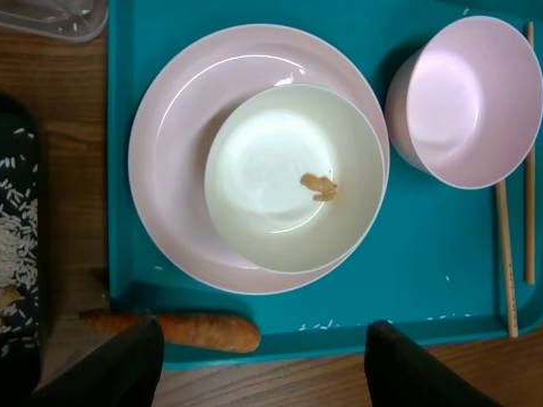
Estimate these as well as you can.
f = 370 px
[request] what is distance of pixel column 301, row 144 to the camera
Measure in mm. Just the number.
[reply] 272
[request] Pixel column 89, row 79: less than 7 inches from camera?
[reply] no
